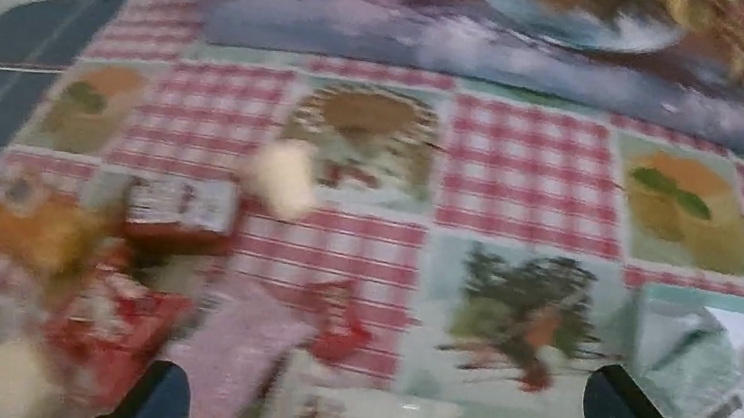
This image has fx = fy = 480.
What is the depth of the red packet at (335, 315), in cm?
25.2
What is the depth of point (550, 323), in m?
0.253
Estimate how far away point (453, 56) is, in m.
0.357
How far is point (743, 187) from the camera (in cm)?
31.1
